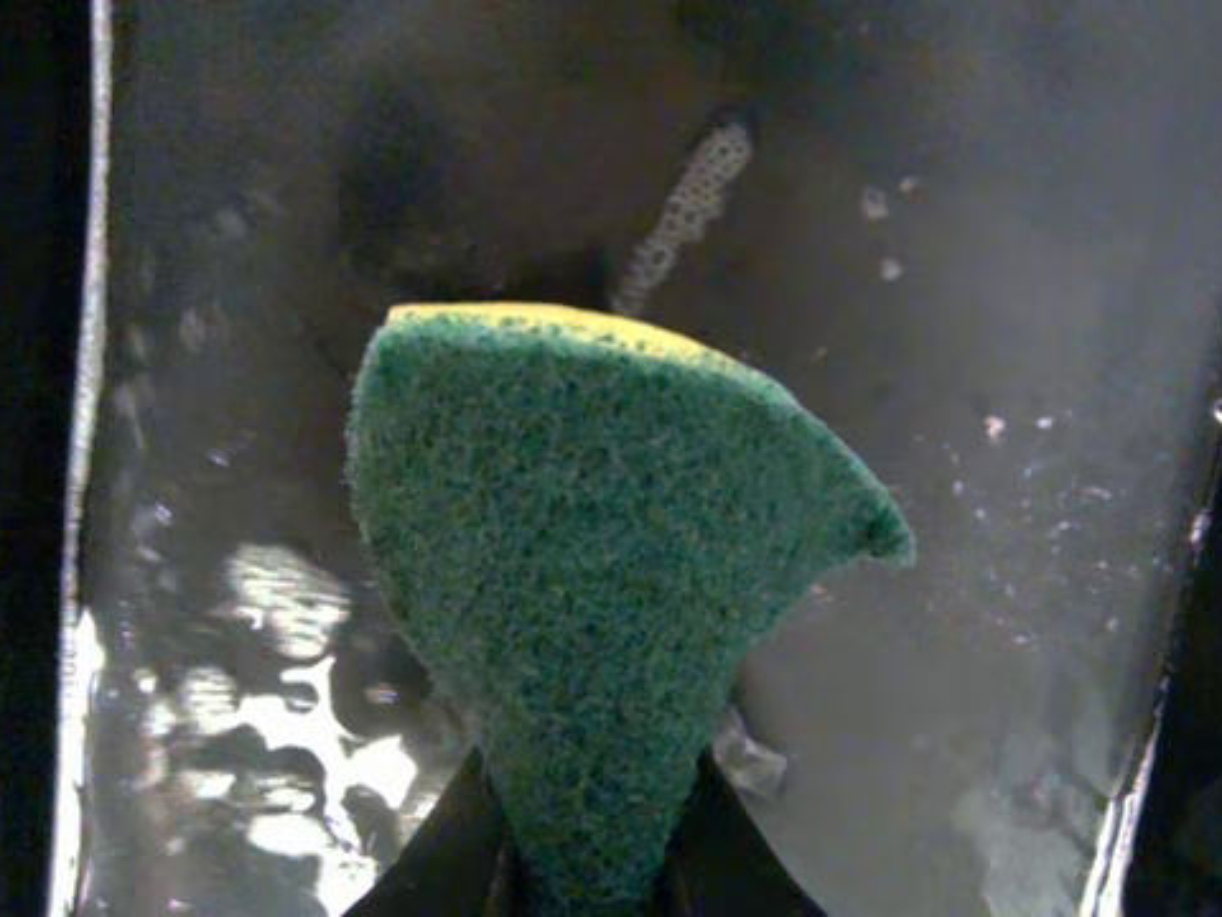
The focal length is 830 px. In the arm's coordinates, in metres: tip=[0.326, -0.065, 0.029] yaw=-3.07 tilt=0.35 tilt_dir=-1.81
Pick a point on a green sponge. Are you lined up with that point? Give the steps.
Green sponge: at (584, 587)
Spot straight below the gripper: (581, 752)
Error right in the picture ~ -0.002 m
Error up in the picture ~ 0.026 m
Picture right, in the arm's axes = (cos(yaw), sin(yaw)) = (cos(-3.07), sin(-3.07)) = (-0.997, -0.072)
Picture up, in the arm's axes = (-sin(yaw), cos(yaw)) = (0.072, -0.997)
Move = error right * picture right + error up * picture up = -0.002 * (-0.997, -0.072) + 0.026 * (0.072, -0.997) = (0.004, -0.026) m
Goal = tip + move = (0.326, -0.065) + (0.004, -0.026) = (0.330, -0.091) m
Length of the move = sqrt(0.004**2 + (-0.026)**2) = 0.026 m
Lined up (within 0.02 m)? 0.026 >= 0.02, so no
